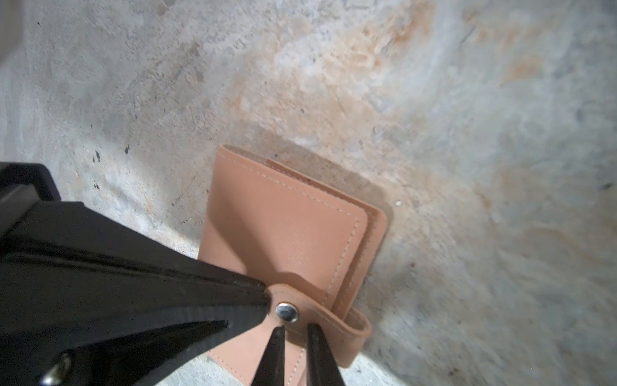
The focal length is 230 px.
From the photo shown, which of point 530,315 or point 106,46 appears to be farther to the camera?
point 106,46

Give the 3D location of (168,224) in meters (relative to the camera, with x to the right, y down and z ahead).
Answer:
(-0.097, 0.020, 0.150)

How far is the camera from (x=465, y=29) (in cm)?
7.5

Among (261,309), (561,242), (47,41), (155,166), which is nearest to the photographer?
(561,242)

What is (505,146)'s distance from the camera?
0.072 metres

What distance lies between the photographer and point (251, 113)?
0.111m

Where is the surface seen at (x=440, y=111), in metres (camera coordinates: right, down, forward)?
(0.043, -0.024, 0.079)

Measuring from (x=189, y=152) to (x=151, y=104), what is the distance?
43 millimetres

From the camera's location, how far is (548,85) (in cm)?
6.8

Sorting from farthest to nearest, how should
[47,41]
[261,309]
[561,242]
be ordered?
[47,41] > [261,309] > [561,242]

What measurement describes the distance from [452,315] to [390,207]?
1.63 inches

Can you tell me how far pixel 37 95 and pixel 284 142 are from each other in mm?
303

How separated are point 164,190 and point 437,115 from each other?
156 millimetres

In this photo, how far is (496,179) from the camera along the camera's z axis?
7.4 cm

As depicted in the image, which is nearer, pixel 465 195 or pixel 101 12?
pixel 465 195

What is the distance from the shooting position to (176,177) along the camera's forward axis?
0.461ft

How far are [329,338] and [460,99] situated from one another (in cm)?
9.1

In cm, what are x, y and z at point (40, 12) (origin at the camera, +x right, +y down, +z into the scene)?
(-23.6, -15.0, 19.8)

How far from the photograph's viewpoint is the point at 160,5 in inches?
5.17

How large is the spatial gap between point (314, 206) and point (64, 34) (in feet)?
0.846

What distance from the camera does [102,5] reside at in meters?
0.156

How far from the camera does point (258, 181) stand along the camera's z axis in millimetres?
98

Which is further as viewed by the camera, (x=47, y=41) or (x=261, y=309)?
(x=47, y=41)
